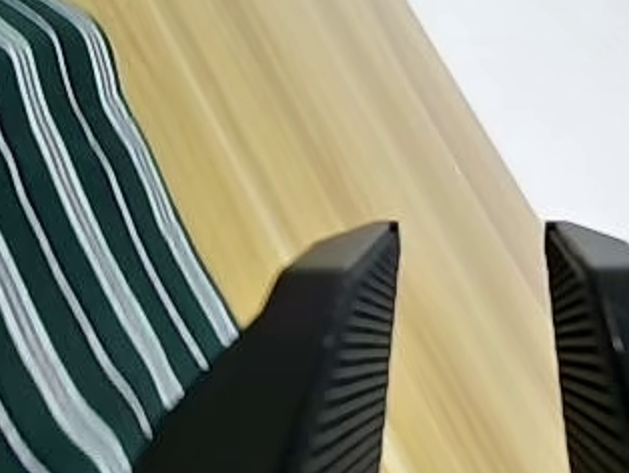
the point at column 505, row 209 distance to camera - 573 mm
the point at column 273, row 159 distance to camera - 323 mm
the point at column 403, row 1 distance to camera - 588 mm
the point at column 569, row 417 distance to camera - 71 mm
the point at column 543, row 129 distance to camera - 539 mm
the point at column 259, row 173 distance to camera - 309 mm
